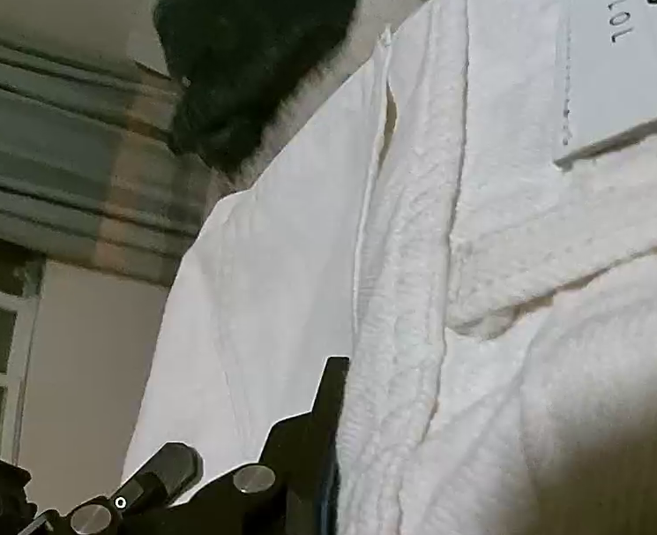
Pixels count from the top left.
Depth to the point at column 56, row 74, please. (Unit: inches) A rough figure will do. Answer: Roughly 83 in from the viewpoint.
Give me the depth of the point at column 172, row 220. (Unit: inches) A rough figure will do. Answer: Somewhere near 90 in.
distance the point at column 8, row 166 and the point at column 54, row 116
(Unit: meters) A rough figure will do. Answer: I'd say 0.31 m.
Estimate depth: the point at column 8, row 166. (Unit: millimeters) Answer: Looks like 1945 mm.
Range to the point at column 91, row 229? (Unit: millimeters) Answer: That's 2092 mm.
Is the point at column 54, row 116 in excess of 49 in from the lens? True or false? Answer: True.
